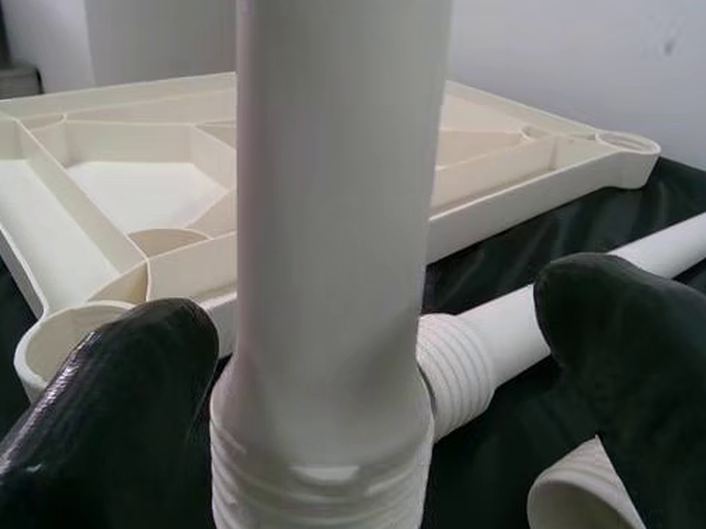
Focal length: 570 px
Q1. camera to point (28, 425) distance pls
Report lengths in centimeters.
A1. 6.0 centimeters.

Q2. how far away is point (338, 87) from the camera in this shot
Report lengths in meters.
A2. 0.076 meters.

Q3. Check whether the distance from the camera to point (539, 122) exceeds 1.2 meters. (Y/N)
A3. N.

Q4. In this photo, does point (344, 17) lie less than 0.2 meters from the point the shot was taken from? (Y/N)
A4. Y.

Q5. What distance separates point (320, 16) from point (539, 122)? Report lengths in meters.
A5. 0.520 meters.

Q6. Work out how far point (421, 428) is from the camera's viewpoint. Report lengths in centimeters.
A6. 10.1 centimeters.

